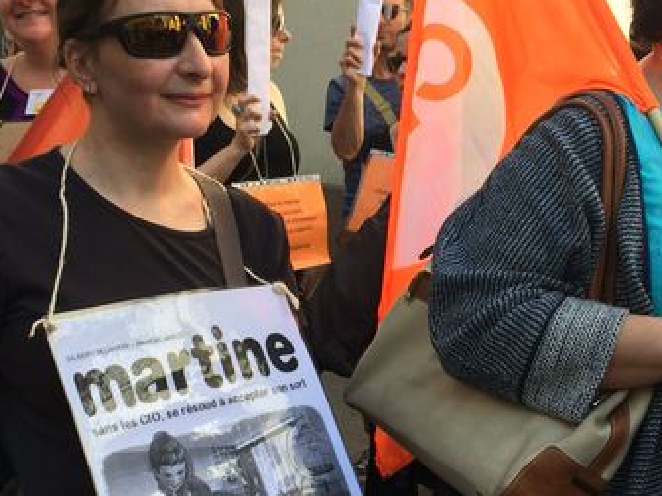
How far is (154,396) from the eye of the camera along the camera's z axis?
1643mm

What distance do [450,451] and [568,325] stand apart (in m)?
0.24

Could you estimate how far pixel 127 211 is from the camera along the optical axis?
1836 millimetres

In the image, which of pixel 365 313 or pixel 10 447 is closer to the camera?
pixel 10 447

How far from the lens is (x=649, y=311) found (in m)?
1.71

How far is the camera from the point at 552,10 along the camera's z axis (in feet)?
6.98

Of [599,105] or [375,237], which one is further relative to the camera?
[375,237]

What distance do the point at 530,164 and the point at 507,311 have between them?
0.21 meters

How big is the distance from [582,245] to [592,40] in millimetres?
476

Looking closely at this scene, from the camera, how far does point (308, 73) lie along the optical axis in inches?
462

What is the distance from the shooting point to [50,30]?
343 centimetres

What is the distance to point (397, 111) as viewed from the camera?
5.94 metres

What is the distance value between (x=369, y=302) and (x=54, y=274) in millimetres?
1161

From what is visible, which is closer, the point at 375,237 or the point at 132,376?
the point at 132,376

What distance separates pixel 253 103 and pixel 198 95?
208 centimetres

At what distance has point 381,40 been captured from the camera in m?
6.24

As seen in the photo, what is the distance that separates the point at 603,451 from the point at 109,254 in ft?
2.37

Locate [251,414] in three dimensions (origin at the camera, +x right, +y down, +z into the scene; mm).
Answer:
(-108, 225, 1716)

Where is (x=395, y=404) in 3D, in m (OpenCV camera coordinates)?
(0.09, 0.23, 1.86)

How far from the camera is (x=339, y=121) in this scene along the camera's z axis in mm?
5694

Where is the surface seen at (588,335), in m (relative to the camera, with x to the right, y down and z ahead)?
(0.33, 0.11, 1.65)
